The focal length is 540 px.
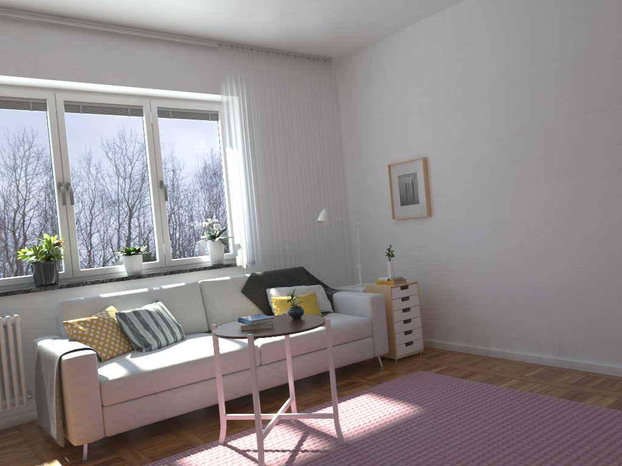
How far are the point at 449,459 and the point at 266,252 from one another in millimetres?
2788

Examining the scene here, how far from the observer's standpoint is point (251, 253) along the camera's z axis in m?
4.88

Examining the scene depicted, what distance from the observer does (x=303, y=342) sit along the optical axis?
12.7ft

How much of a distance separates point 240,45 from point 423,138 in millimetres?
1844

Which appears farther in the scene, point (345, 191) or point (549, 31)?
point (345, 191)

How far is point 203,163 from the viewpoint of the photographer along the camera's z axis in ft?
16.3

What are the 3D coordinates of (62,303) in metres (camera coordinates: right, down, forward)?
(-1.70, 0.42, 3.69)

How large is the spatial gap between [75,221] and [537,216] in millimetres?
3550

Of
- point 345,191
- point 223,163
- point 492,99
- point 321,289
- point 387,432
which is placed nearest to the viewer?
point 387,432

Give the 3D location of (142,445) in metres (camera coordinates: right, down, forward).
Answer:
(-0.99, 1.19, 3.16)

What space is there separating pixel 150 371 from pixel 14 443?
1047 mm

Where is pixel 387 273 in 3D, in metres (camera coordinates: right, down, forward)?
(0.75, 0.31, 5.30)

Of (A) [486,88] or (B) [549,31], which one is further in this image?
(A) [486,88]

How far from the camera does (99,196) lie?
4.40 m

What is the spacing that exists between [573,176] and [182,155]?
3199 mm

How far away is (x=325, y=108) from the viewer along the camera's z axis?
543 cm

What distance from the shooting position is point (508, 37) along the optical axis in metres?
4.07

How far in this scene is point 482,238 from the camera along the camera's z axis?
4.40m

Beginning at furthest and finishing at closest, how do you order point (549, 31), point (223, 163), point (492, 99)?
point (223, 163)
point (492, 99)
point (549, 31)

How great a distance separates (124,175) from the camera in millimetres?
4530

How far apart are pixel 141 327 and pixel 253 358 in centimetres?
130

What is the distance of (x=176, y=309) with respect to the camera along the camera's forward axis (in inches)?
160

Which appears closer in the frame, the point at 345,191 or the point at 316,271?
the point at 316,271
